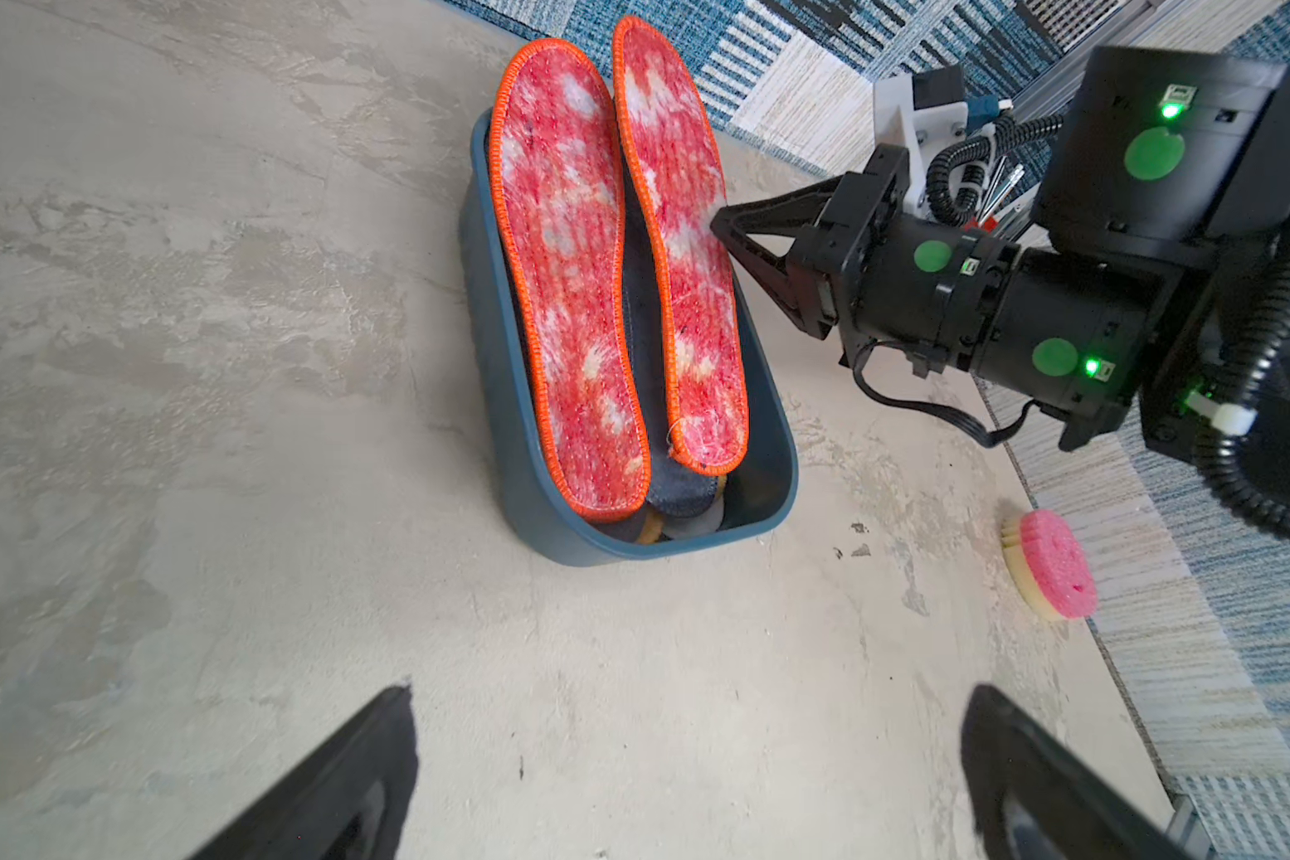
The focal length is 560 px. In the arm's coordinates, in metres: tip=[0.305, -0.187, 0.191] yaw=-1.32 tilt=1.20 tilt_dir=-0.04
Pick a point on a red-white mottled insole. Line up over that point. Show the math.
Red-white mottled insole: at (666, 136)
Going straight down, the gripper lands at: (423, 775)
Error right in the image ≈ 0.025 m
Error up in the image ≈ 0.273 m
Image right, in the arm's axes = (cos(yaw), sin(yaw)) = (cos(-1.32), sin(-1.32)) = (0.248, -0.969)
Image up, in the arm's axes = (-sin(yaw), cos(yaw)) = (0.969, 0.248)
Move = error right · image right + error up · image up = 0.025 · (0.248, -0.969) + 0.273 · (0.969, 0.248) = (0.271, 0.043) m
Target = tip + move = (0.305, -0.187) + (0.271, 0.043) = (0.576, -0.144) m
Distance to move = √(0.271² + 0.043²) = 0.274 m
Lined up before moving (within 0.02 m)? 0.274 ≥ 0.02, so no
